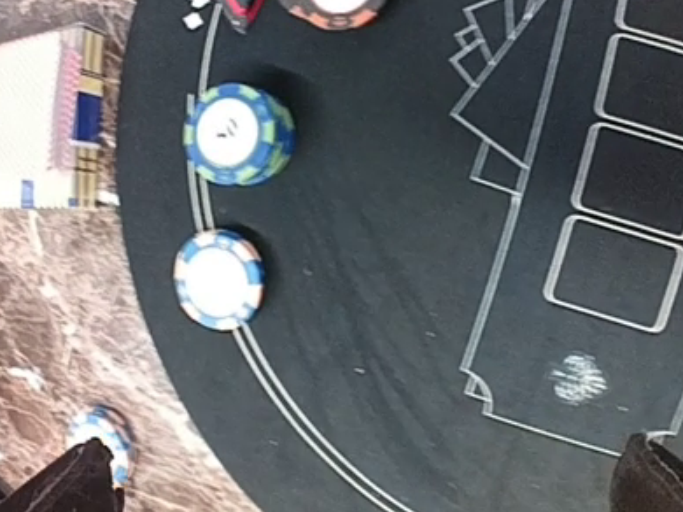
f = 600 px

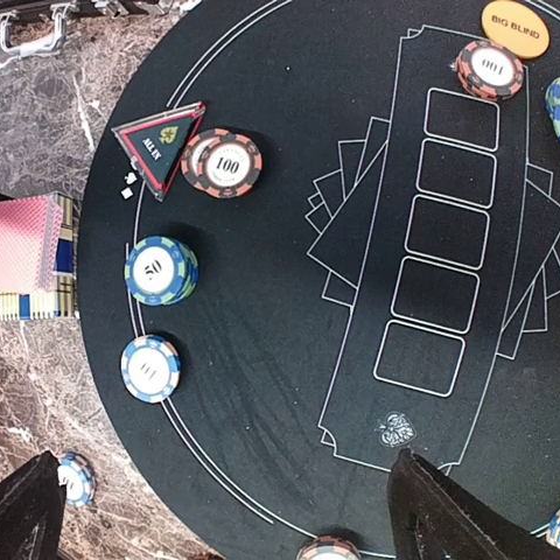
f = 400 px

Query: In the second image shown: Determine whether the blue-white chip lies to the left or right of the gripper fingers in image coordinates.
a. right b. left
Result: b
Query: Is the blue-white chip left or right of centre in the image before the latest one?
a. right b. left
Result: b
